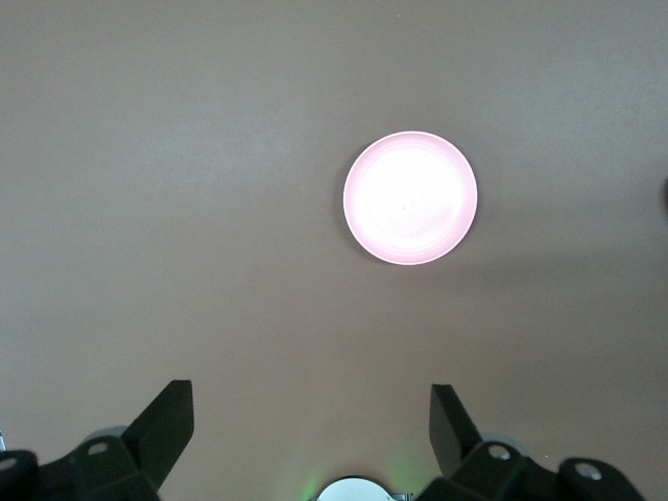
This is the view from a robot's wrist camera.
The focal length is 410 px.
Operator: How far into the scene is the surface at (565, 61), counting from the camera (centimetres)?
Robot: 57.9 cm.
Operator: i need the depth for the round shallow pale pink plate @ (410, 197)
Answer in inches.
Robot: 24.4 in.
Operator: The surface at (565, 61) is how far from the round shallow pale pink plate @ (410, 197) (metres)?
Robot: 0.293 m.
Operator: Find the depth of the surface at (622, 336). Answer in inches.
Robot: 25.8 in.
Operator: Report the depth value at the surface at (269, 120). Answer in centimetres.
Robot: 61.5 cm.
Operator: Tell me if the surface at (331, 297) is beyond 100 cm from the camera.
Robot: No.
